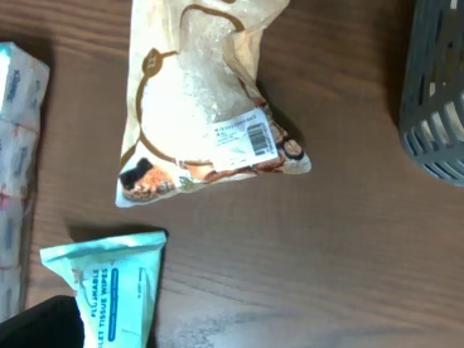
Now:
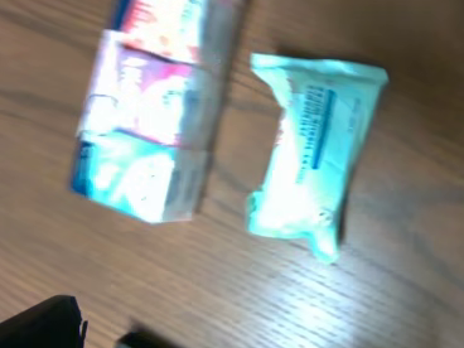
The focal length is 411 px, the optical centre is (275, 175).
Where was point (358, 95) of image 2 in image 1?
[141, 263]
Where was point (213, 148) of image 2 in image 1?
hidden
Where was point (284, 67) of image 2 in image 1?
[70, 255]
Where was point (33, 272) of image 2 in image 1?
out of view
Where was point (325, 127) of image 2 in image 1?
[114, 302]
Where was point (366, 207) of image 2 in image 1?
out of view
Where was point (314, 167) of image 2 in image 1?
[110, 339]
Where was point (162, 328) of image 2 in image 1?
out of view
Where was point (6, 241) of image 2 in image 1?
out of view
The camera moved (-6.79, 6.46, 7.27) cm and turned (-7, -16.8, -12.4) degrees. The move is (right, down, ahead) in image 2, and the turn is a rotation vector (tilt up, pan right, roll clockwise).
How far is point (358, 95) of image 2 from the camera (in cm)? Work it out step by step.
In image 1: (141, 263)
Lens distortion: small
Without the rotation = (141, 263) rotated by (7, 16.8, 12.4) degrees = (257, 192)
Parallax in x = 257 - 358 = -101 px
Pixels from centre = 257 - 275 = -18 px
Depth = (focal length · move right - pixels from centre · move ahead) / parallax = (411 · (-6.79) - (-18) · 7.27) / (-101) = (-2790.69 - (-130.86)) / (-101) = -2659.83 / (-101) = 26.3 cm
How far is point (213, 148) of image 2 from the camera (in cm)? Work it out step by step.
In image 1: hidden, so can't triangulate
Depth ≈ 30.9 cm
